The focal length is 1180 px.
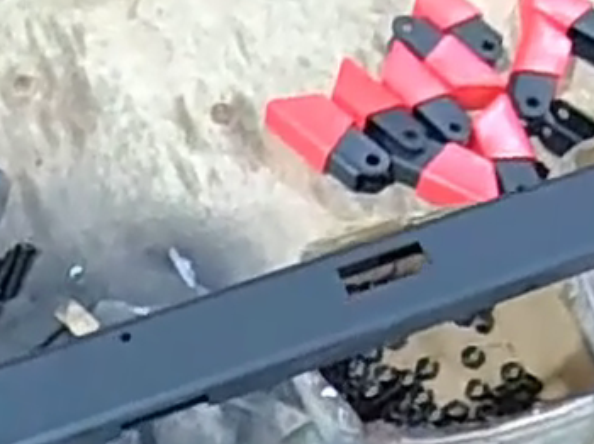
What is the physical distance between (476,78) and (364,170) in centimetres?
11.4

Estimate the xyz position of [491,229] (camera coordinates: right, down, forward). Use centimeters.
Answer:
(6.1, 0.2, 36.8)

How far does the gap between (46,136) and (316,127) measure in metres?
0.177

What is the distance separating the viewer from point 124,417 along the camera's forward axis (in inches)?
12.88

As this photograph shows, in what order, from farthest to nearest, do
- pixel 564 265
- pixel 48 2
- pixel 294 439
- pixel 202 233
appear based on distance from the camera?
pixel 48 2 > pixel 202 233 > pixel 294 439 > pixel 564 265

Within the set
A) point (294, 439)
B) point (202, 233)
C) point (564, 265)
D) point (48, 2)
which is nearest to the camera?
point (564, 265)

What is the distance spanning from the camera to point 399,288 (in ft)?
1.169

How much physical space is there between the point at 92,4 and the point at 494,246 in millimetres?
537

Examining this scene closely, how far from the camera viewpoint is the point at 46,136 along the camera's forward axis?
0.771 m

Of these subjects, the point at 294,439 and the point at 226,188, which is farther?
the point at 226,188

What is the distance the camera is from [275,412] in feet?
2.241

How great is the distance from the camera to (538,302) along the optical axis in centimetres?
70.2

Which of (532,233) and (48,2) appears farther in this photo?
(48,2)

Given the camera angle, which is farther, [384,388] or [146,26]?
[146,26]

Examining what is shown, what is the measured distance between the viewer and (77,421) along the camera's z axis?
324 mm

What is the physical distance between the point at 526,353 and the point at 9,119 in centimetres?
36.6

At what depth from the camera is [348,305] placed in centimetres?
34.9

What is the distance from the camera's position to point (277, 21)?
0.841 m

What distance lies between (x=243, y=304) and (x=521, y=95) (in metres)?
0.498

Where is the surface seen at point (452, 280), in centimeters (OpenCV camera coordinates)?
(4.7, 1.8, 35.9)

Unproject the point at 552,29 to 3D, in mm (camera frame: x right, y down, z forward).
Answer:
(181, -137, 839)

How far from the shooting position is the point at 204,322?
34.2 cm

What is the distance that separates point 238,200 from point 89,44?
164 mm
